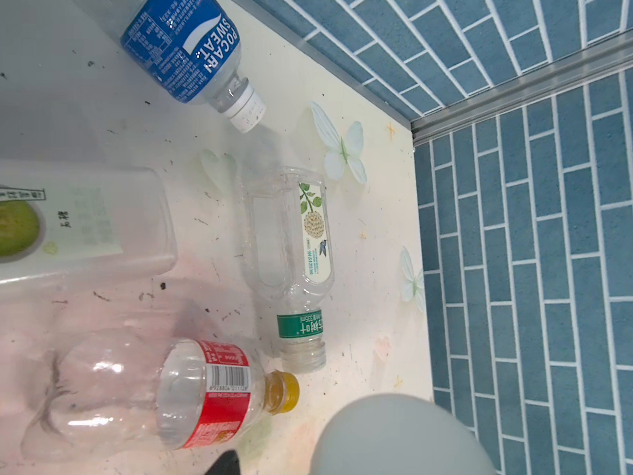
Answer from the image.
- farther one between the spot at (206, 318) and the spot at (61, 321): The spot at (206, 318).
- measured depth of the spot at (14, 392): 7 inches.
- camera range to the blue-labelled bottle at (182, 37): 9 inches.
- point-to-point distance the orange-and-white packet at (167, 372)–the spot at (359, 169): No orange-and-white packet in view.
